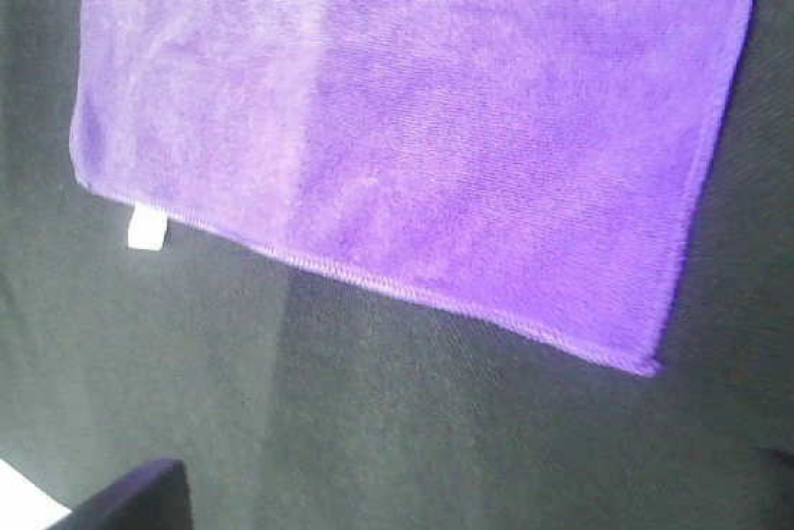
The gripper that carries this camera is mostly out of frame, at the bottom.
fingertips to the tag seen at (145, 226): 11.3 inches
